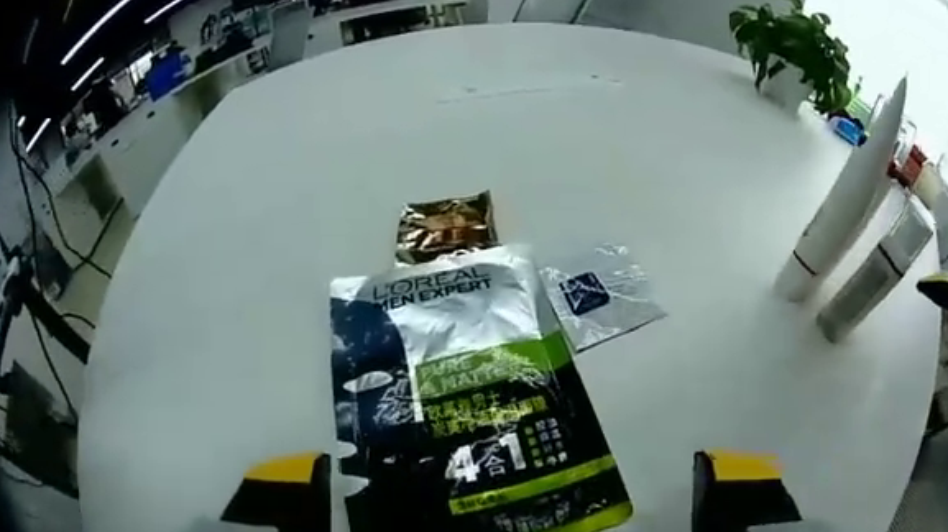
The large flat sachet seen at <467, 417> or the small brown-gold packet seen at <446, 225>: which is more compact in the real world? The small brown-gold packet.
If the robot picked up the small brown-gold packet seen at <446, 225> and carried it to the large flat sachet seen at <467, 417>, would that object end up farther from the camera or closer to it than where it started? Closer.
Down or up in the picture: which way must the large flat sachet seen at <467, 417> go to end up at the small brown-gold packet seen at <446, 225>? Up.
